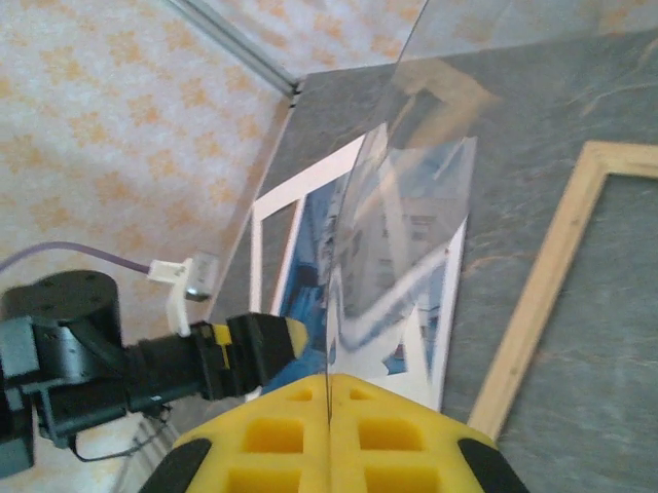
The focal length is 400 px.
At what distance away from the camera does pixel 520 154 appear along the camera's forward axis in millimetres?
443

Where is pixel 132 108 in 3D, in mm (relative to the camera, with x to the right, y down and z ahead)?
(-332, -223, 659)

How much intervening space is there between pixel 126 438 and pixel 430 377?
661mm

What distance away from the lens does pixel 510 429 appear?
0.368 m

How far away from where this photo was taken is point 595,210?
1.240 ft

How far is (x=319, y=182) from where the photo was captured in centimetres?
65.4

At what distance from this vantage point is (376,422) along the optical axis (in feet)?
0.235

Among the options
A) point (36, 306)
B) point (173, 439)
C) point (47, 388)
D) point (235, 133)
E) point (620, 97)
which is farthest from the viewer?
point (235, 133)

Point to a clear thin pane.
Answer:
(432, 154)

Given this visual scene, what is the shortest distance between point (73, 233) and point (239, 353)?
0.474m

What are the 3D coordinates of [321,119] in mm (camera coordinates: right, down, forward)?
(-21, -216, 702)

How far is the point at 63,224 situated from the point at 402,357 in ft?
1.824

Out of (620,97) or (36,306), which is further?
(620,97)

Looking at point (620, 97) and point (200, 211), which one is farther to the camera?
point (200, 211)

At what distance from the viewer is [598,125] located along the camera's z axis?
399 mm

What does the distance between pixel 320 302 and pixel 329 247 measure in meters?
0.083

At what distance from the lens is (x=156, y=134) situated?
0.694 metres

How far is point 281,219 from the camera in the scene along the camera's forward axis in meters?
0.691
